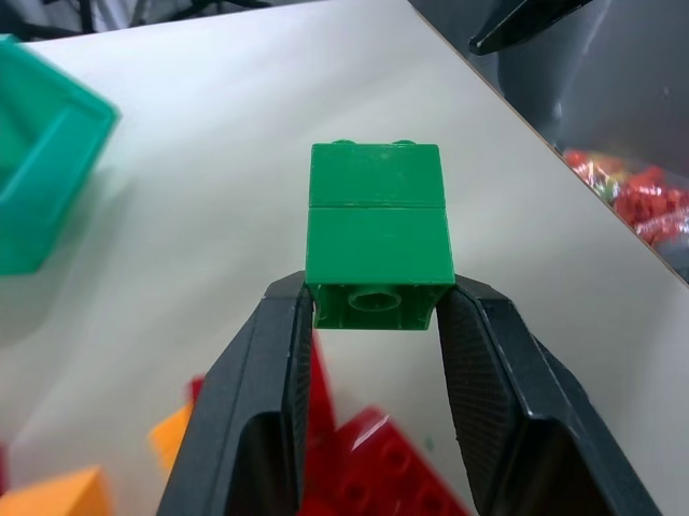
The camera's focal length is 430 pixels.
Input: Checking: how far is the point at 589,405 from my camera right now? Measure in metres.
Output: 0.061 meters
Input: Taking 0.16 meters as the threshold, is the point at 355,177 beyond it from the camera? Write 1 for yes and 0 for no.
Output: 0
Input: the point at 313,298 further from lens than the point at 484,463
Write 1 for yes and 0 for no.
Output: 1
